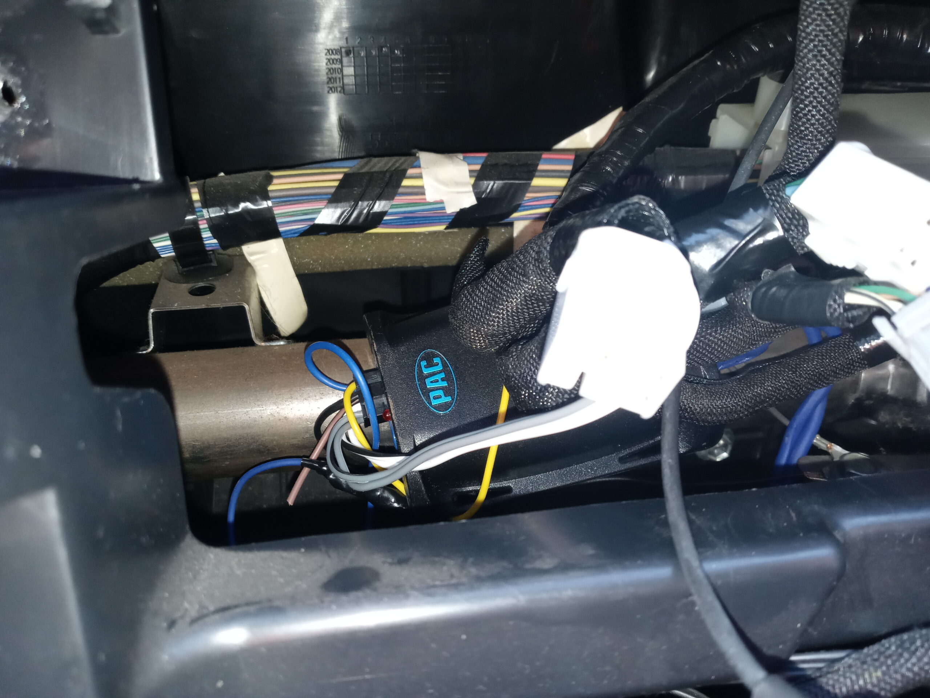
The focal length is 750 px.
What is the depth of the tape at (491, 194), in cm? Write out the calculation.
Endpoints: (446, 227), (541, 153)
True size ≈ 4.7 cm
Apparent size = sqrt((541 - 446)^2 + (227 - 153)^2) = 120 px
Distance = focal length * true size / apparent size = 750 * 4.7 / 120 = 29.4 cm
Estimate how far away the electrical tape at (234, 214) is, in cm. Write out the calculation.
Endpoints: (199, 193), (272, 178)
True size ≈ 2.7 cm
Apparent size = sqrt((272 - 199)^2 + (193 - 178)^2) = 75 px
Distance = focal length * true size / apparent size = 750 * 2.7 / 75 = 27.0 cm
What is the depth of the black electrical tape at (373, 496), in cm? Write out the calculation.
Endpoints: (300, 464), (408, 505)
True size ≈ 3.8 cm
Apparent size = sqrt((408 - 300)^2 + (505 - 464)^2) = 116 px
Distance = focal length * true size / apparent size = 750 * 3.8 / 116 = 24.6 cm
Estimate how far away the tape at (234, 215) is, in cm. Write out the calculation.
Endpoints: (199, 194), (272, 178)
True size ≈ 2.7 cm
Apparent size = sqrt((272 - 199)^2 + (194 - 178)^2) = 75 px
Distance = focal length * true size / apparent size = 750 * 2.7 / 75 = 27.0 cm
